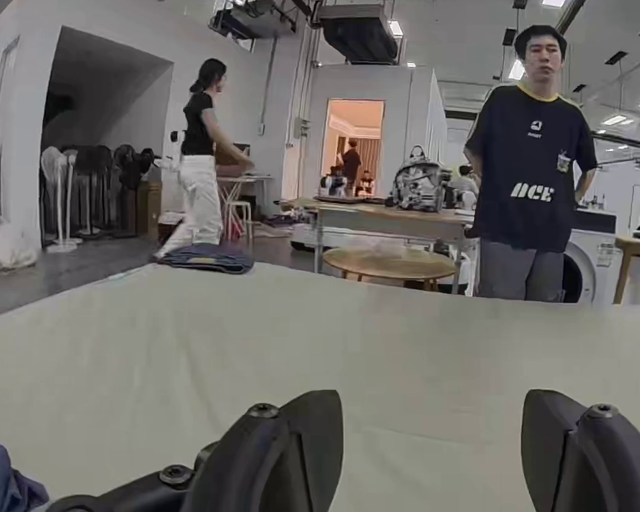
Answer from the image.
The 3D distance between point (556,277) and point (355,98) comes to 5.9 m.
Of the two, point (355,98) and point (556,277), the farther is point (355,98).
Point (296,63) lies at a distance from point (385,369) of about 6.3 m.
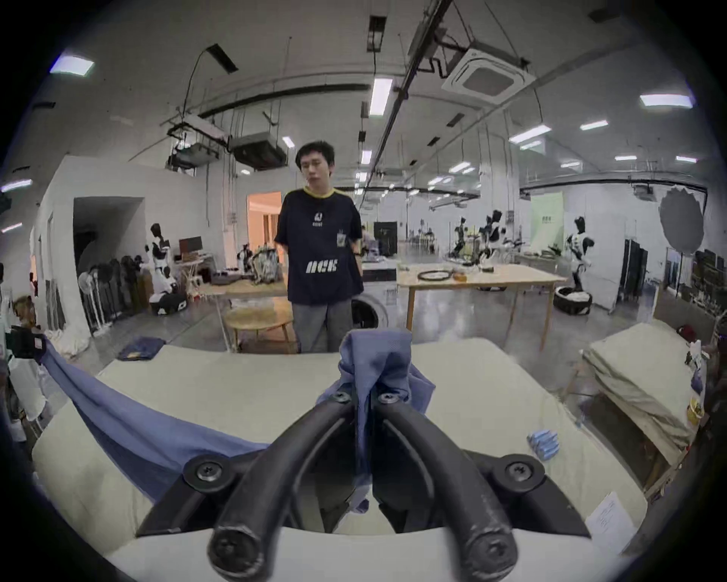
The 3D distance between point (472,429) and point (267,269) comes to 1.5 m.
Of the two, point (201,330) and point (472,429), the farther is point (201,330).
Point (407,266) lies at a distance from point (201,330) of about 2.6 m.
